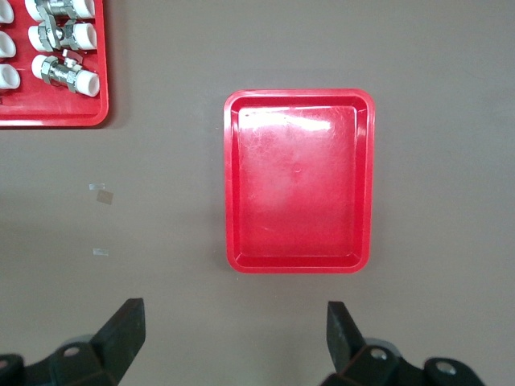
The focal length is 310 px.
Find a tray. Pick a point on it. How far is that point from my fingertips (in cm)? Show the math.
Where the fingertips would meet: at (239, 307), depth ≈ 16.4 cm
Tray: at (299, 181), depth ≈ 58.7 cm
Ahead = object depth − fingertip depth = 58.7 − 16.4 = 42.3 cm
Right of the fingertips ≈ 8.6 cm
Down from the fingertips ≈ -8.4 cm
Distance = √(ahead² + right² + down²) = √(42.3² + 8.6² + (-8.4)²) = 44.0 cm
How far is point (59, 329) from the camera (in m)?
0.64
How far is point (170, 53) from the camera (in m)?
0.56
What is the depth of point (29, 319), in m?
0.64
